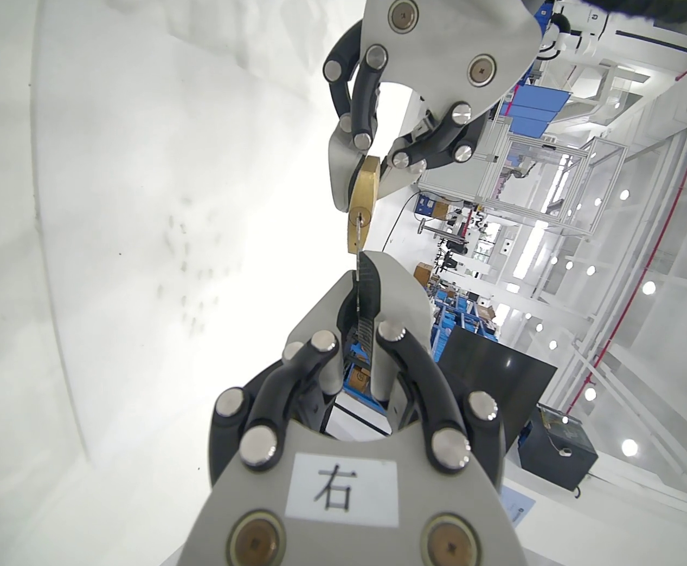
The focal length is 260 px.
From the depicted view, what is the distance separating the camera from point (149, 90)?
133 mm

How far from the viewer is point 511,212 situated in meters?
2.656

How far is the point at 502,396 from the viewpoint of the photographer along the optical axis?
2028 mm

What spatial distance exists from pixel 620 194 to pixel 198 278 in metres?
7.619

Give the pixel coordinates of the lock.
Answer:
[361, 213]

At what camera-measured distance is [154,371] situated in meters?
0.210

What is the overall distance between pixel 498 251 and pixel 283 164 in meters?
6.817

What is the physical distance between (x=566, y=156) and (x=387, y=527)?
3.596m

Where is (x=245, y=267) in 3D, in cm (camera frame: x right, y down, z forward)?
(-9.5, -1.5, 25.4)

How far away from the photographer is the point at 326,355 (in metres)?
0.086

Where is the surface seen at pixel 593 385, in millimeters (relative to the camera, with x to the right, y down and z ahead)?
(4481, 1848, 4308)

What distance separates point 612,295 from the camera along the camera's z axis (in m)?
4.231

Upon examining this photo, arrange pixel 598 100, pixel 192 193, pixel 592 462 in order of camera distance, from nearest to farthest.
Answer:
pixel 192 193
pixel 592 462
pixel 598 100

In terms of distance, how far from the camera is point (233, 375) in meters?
0.307

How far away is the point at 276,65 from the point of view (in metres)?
0.192

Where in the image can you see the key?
(358, 243)

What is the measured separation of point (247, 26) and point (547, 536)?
4.944 m

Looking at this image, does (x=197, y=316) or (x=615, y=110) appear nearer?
(x=197, y=316)
